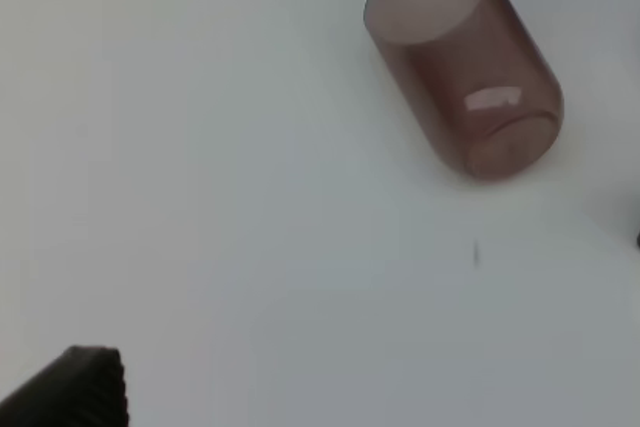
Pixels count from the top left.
Sideways, where's the mauve cup compared to the fingertips? -> right by 1.4 inches
Going 20 inches along the direction the fingers point: short of the mauve cup still? Yes or no? -> no
